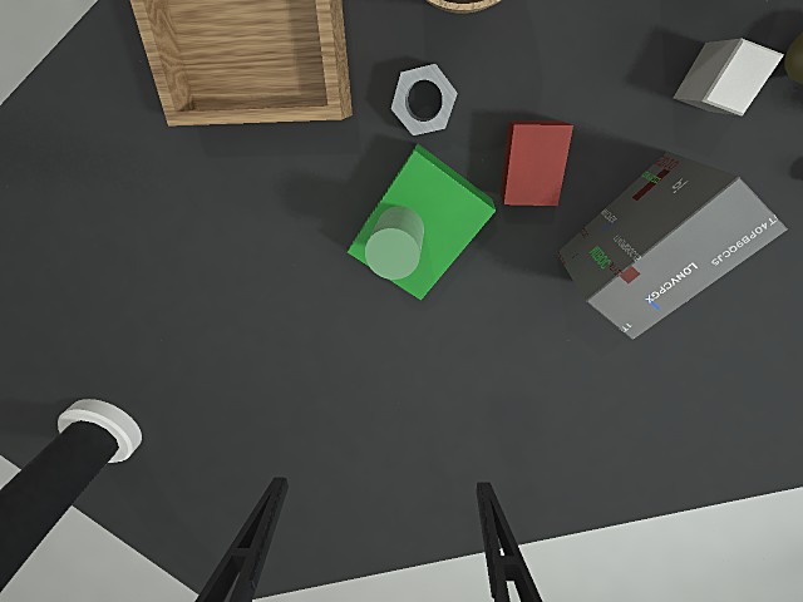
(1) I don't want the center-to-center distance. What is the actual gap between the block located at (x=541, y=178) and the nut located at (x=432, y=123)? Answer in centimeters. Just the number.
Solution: 4.1
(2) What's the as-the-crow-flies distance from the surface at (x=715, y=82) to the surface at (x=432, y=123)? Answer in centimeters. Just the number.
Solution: 16.3
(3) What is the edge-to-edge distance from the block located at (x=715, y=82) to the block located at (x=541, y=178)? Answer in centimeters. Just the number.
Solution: 6.8
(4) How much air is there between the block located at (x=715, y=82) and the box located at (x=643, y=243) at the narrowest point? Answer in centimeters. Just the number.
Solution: 2.9
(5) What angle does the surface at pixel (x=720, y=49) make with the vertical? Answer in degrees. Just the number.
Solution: 0
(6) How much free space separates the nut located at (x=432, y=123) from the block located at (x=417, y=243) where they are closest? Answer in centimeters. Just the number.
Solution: 0.8
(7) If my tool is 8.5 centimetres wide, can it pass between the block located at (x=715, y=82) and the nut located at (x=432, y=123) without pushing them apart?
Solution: yes
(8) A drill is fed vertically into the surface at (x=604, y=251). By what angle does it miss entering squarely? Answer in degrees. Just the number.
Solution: 90
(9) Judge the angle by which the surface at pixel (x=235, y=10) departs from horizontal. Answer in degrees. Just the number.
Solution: 0
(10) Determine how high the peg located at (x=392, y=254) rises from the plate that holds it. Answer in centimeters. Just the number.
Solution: 4.8
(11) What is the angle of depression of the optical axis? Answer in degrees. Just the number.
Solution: 60
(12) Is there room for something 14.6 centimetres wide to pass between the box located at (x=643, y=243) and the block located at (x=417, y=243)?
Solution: no
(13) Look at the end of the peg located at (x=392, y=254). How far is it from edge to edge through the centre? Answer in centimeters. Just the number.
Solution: 3.5
